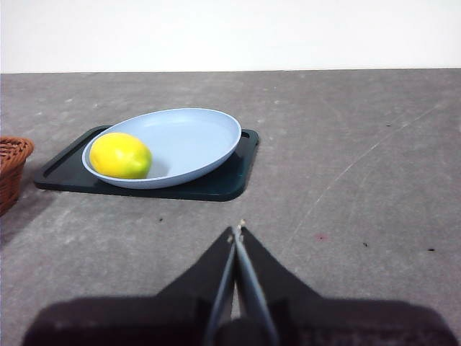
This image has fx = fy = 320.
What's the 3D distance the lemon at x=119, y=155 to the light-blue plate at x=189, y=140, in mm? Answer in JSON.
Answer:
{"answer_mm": 121}
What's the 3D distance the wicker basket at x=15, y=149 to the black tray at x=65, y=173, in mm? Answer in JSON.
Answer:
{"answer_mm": 73}
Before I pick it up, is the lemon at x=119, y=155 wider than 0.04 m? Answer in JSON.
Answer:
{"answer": true}
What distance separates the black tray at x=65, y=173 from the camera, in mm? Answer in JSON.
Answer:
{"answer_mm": 411}
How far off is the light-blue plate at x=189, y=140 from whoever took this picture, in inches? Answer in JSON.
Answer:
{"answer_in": 17.7}
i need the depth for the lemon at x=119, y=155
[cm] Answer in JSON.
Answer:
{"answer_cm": 34.7}
